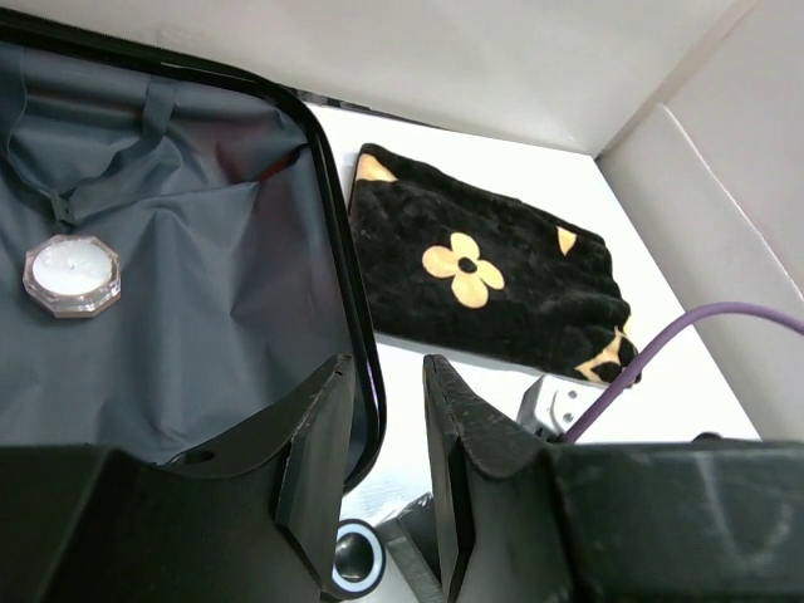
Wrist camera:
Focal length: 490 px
The small white octagonal jar @ 72,277 — left of the gripper or not?
1. Yes 2. No
1
Determine the axial distance between the fingertips and the small white octagonal jar @ 72,277.
1. 183mm 2. 130mm 3. 92mm 4. 65mm
1
